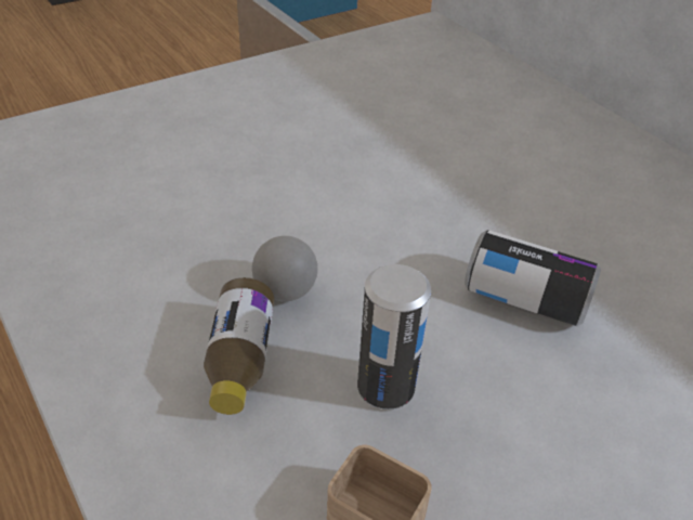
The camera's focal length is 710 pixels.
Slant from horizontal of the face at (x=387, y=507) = 0°
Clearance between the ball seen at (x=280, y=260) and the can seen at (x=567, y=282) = 15.0 cm
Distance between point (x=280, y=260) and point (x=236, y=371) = 12.7 cm
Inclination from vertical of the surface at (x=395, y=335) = 0°
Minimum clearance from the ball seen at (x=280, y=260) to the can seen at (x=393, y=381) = 9.8 cm
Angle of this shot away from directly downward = 48°
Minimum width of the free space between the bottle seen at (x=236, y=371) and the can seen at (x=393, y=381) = 8.4 cm
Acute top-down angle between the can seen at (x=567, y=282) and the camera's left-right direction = 25°
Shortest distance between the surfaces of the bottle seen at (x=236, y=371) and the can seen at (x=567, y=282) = 19.5 cm
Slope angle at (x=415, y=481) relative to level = 90°
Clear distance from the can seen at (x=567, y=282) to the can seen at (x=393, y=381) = 11.6 cm
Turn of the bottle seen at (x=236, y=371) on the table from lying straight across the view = 88°
